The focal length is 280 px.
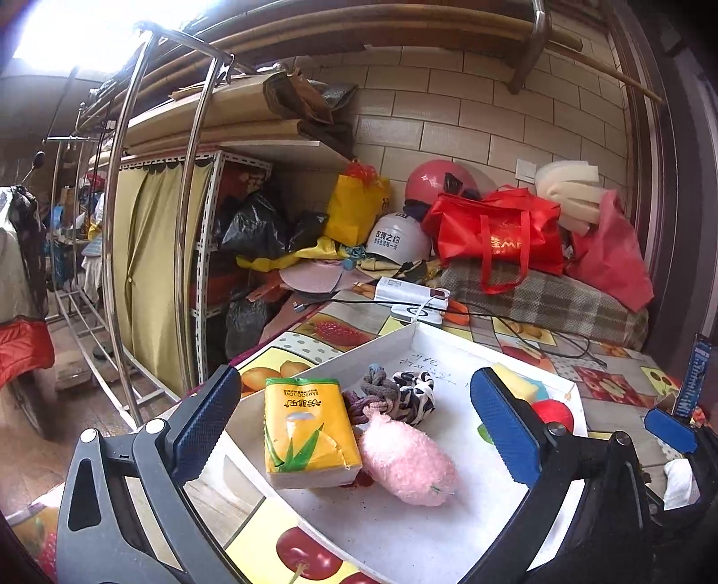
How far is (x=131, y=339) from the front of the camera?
101.8 cm

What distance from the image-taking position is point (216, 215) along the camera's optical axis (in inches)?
32.62

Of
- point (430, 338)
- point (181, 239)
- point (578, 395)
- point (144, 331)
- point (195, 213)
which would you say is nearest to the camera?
point (578, 395)

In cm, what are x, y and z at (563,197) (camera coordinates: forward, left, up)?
(62.1, -62.9, 29.1)

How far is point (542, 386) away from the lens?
26.9cm

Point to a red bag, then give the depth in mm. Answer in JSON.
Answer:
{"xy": [498, 234], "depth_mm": 640}

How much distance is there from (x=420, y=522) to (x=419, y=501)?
1.25 inches

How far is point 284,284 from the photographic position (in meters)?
0.871

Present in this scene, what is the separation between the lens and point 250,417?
0.552ft

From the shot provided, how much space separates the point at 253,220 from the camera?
2.749 feet

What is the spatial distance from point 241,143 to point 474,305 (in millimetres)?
820

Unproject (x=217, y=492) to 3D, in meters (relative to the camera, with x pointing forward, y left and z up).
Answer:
(0.127, 0.089, -0.127)

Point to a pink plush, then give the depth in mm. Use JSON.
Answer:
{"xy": [404, 454], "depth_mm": 136}

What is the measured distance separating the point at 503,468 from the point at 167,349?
1.154 metres

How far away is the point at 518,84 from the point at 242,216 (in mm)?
1165

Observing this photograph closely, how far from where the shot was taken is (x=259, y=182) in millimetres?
964

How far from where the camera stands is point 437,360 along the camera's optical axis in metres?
0.358

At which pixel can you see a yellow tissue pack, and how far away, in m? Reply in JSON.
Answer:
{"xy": [310, 431], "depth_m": 0.139}

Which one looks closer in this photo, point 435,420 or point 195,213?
point 435,420

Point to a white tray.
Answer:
(404,535)

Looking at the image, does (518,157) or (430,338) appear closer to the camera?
(430,338)

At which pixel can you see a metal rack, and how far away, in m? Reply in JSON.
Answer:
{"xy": [181, 233], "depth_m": 0.613}
